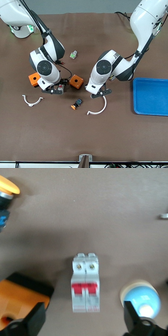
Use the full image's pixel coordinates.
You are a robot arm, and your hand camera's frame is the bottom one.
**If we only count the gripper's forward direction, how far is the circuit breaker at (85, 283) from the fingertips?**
1.0 cm

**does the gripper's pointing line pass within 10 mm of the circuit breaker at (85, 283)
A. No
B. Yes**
A

